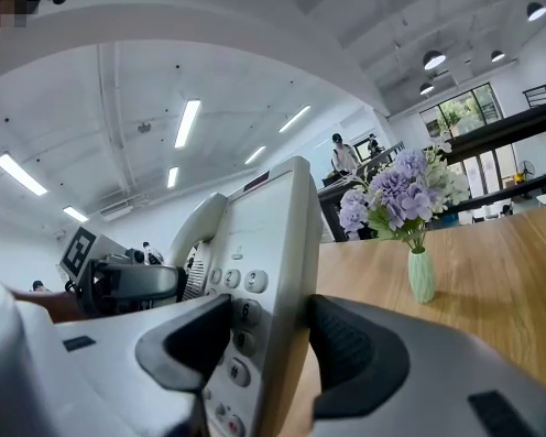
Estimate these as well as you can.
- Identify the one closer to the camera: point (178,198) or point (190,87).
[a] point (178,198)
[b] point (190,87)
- b
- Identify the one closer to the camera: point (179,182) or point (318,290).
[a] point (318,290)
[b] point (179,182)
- a
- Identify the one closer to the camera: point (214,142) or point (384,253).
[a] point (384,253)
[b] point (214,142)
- a
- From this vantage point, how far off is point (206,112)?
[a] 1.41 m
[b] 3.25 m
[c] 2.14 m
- b
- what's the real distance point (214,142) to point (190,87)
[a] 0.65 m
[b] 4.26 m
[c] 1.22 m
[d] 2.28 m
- d
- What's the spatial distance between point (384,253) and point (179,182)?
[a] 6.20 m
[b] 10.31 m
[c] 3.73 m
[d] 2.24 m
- a
